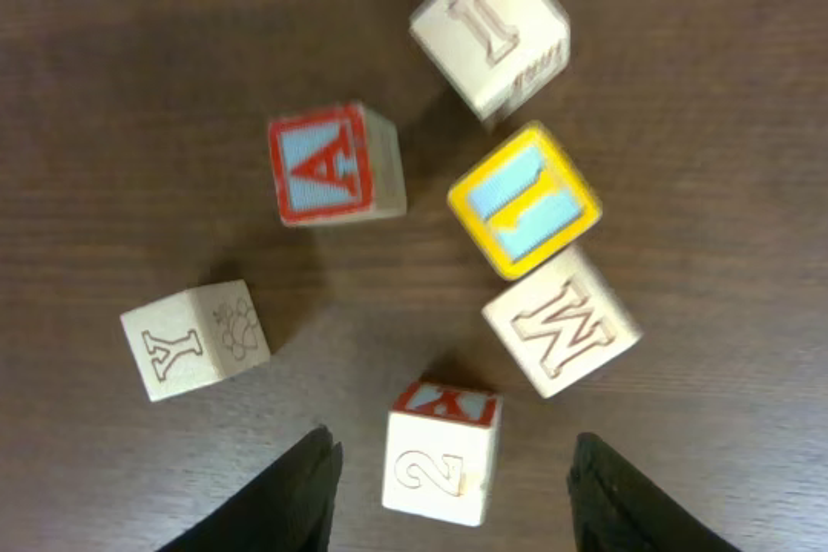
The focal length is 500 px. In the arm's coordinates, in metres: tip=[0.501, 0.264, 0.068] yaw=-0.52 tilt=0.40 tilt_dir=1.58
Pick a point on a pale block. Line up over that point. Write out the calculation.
Pale block: at (563, 324)
Spot straight below the gripper: (497, 361)
Gap right in the picture ≈ 0.021 m
Gap up in the picture ≈ 0.019 m
Picture right, in the arm's axes = (cos(yaw), sin(yaw)) = (cos(-0.52), sin(-0.52)) = (0.868, -0.497)
Picture up, in the arm's axes = (-sin(yaw), cos(yaw)) = (0.497, 0.868)
Move = gap right × picture right + gap up × picture up = 0.021 × (0.868, -0.497) + 0.019 × (0.497, 0.868) = (0.028, 0.006) m
New position = tip + move = (0.501, 0.264) + (0.028, 0.006) = (0.529, 0.270) m
Length of the move = √(0.028² + 0.006²) = 0.029 m
Lined up before the move (within 0.02 m)? 0.029 ≥ 0.02, so no
